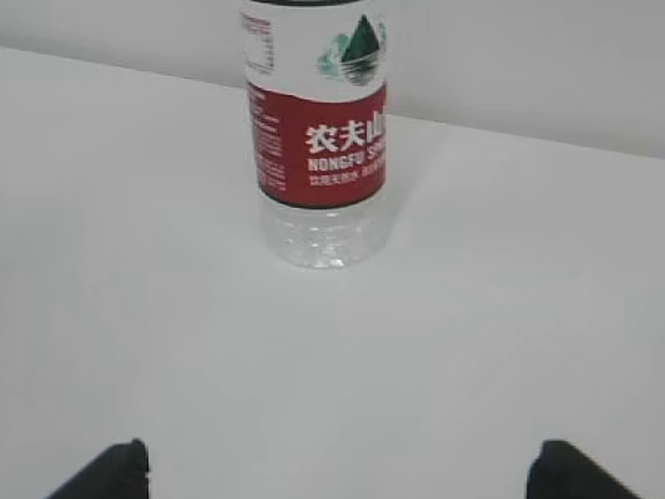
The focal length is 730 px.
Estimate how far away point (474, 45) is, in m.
0.457
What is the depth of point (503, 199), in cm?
40.2
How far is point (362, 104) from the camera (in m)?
0.308
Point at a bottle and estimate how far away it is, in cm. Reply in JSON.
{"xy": [313, 39], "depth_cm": 28.6}
